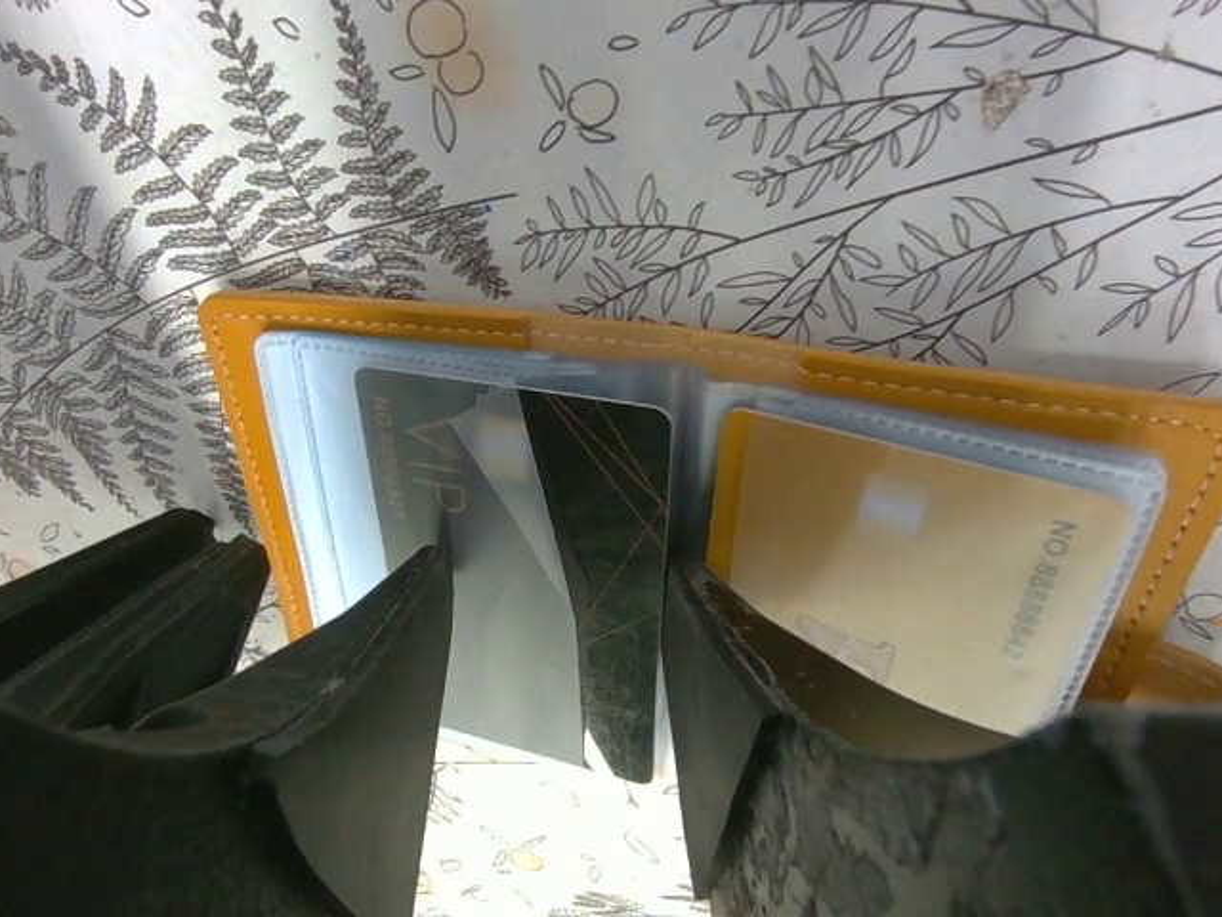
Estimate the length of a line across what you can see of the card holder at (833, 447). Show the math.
True size ≈ 15.7 cm
Opposite edges: (252, 498), (1162, 622)
Size in the image = sqrt((1162 - 252)^2 + (622 - 498)^2) = 918 px
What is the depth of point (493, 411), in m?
0.135
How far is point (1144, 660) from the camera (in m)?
0.126
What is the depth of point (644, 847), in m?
0.202
